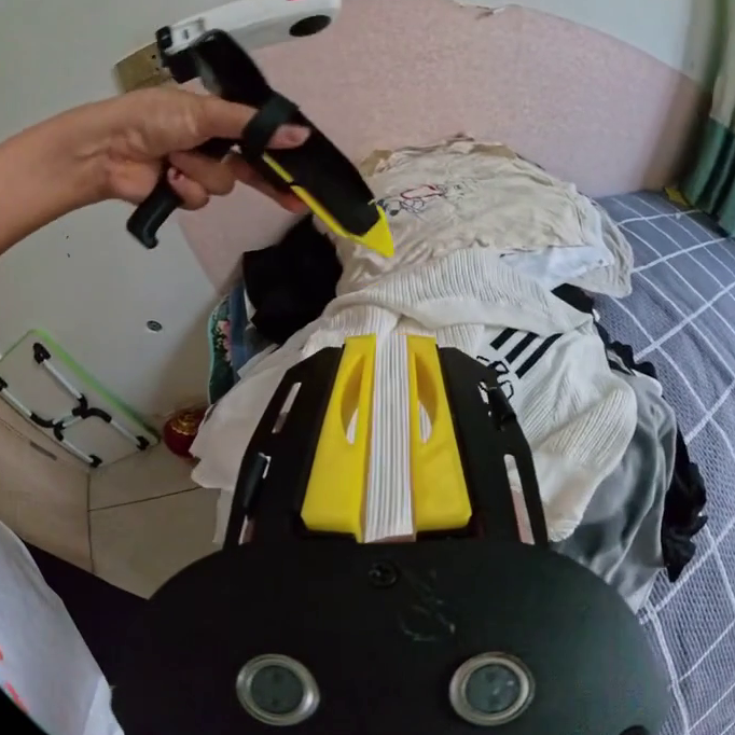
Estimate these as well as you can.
depth from camera for the point at <162, 427>
Answer in m. Roughly is fine. Digits only.
1.15
State how much farther from the camera the point at <180, 417> is than the point at <332, 93>. Answer in m. Roughly is fine. Digits only.
0.60
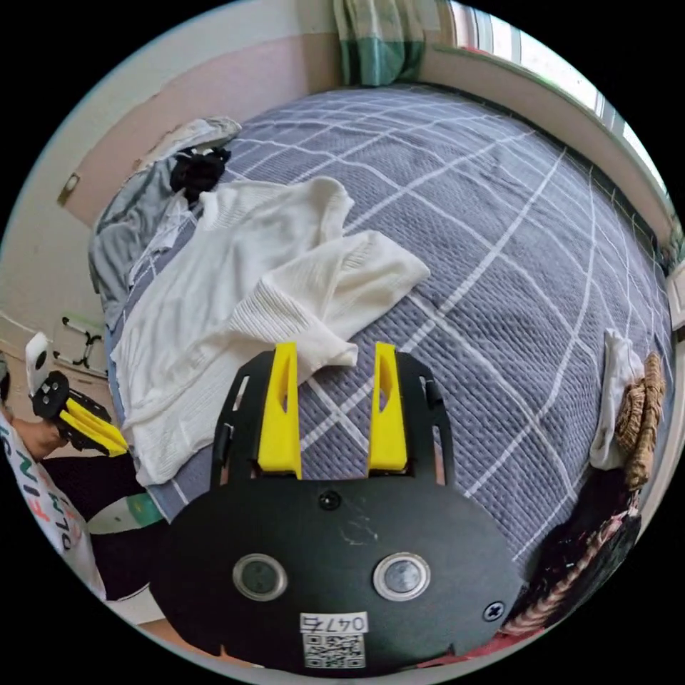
depth from camera for the point at <255, 195>
Answer in m. Roughly is fine. Digits only.
0.32
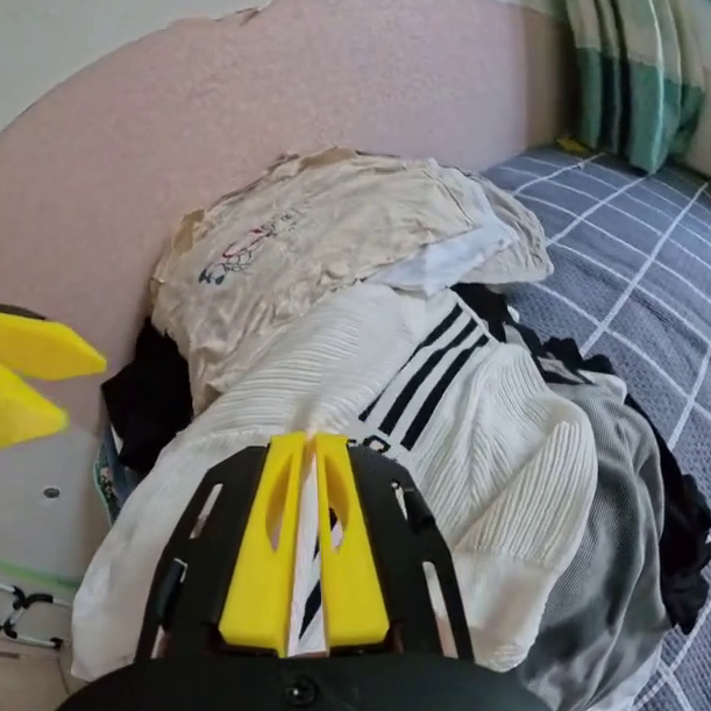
depth from camera for the point at <446, 276>
Answer in m. Roughly is fine. Digits only.
0.41
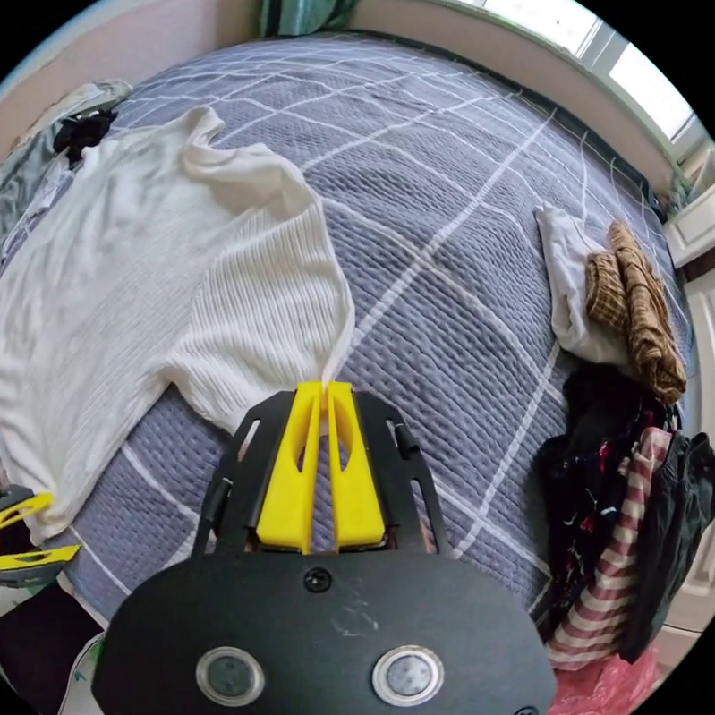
depth from camera for the point at <479, 249>
Answer in m. Roughly is fine. Digits only.
0.26
